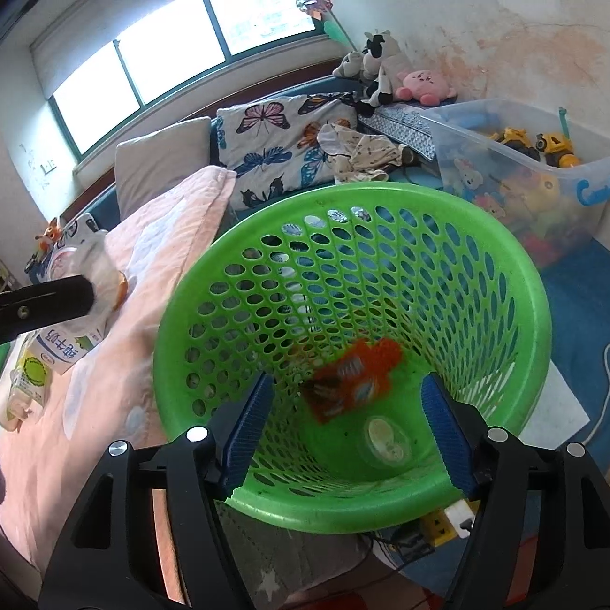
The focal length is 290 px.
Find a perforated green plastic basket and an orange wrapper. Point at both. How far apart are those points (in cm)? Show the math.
Perforated green plastic basket: at (509, 263), depth ≈ 17.3 cm
Orange wrapper: at (352, 378), depth ≈ 35.6 cm
Difference across the image ≈ 16.0 cm
Depth difference = 35.6 − 17.3 = 18.3 cm
Total distance = √(difference across the image² + depth difference²) = √(16.0² + 18.3²) = 24.3 cm
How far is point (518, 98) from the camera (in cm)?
53.8
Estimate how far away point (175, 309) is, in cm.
19.5
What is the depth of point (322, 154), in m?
0.952
